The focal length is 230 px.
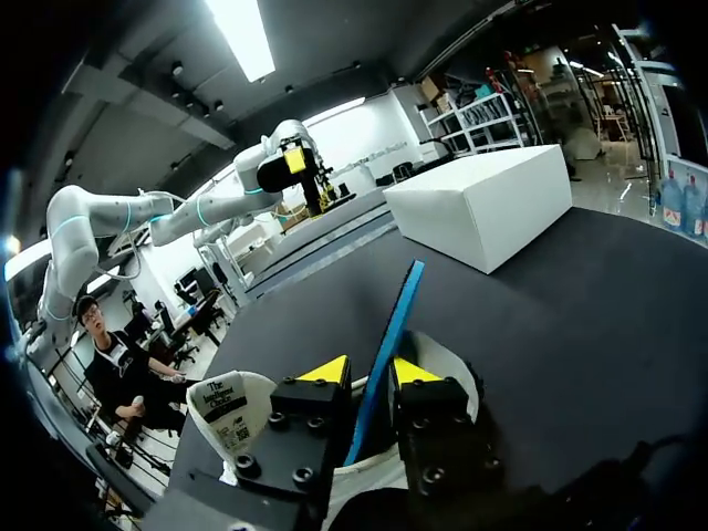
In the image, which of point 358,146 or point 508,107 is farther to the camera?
point 358,146

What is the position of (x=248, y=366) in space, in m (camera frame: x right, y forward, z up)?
(-0.263, 0.422, -0.204)

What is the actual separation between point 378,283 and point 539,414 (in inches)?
15.27

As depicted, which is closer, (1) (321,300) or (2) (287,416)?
(2) (287,416)

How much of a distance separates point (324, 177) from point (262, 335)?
128.1 cm

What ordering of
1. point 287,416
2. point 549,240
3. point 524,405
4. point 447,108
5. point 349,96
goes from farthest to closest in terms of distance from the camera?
point 349,96, point 447,108, point 549,240, point 524,405, point 287,416

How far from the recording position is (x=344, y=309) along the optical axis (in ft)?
1.502

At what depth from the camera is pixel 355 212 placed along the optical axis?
1.513m

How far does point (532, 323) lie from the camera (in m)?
0.215

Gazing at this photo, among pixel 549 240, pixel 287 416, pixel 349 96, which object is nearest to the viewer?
pixel 287 416

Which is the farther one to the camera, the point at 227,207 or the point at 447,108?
the point at 447,108

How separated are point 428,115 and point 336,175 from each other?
8.193 feet

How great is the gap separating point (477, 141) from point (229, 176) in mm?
4800

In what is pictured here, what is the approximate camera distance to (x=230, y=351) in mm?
535

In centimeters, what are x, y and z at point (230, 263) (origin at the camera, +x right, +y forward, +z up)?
(-123.6, 179.1, 7.5)

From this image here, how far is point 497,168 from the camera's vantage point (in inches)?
11.84

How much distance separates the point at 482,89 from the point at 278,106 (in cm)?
375.6

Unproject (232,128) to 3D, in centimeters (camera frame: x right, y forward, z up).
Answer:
(-282.0, 347.1, 293.7)

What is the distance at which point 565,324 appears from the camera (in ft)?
0.604

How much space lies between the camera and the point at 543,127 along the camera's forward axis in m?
2.032

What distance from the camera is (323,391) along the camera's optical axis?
77 mm

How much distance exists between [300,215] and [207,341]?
2.988 meters

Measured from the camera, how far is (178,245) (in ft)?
12.319
